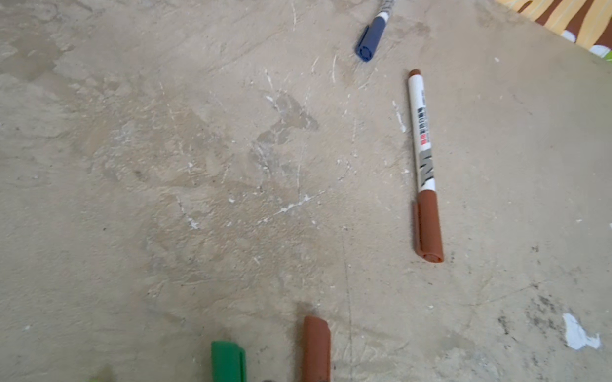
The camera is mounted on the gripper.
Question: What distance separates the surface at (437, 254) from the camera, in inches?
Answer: 7 inches

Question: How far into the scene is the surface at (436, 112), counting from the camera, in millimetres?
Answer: 261 millimetres

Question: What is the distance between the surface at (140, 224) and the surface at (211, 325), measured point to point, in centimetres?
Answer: 6 centimetres

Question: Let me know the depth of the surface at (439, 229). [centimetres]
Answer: 20 centimetres

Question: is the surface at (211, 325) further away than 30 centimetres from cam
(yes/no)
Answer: no

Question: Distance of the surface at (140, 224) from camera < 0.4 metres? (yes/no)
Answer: yes

